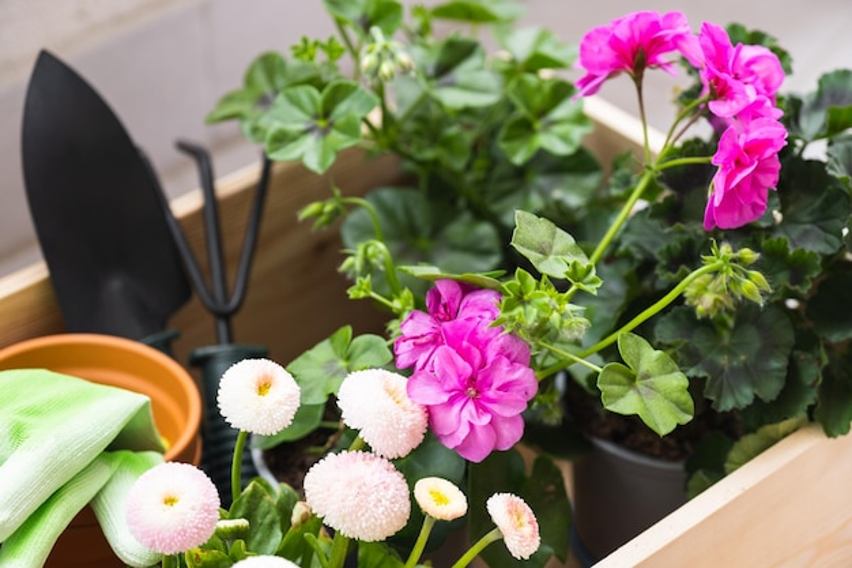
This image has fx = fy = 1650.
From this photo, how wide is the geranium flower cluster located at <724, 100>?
about 8.5 centimeters
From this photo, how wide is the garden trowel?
about 6.7 centimeters
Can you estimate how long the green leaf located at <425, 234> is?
about 8.9 centimeters
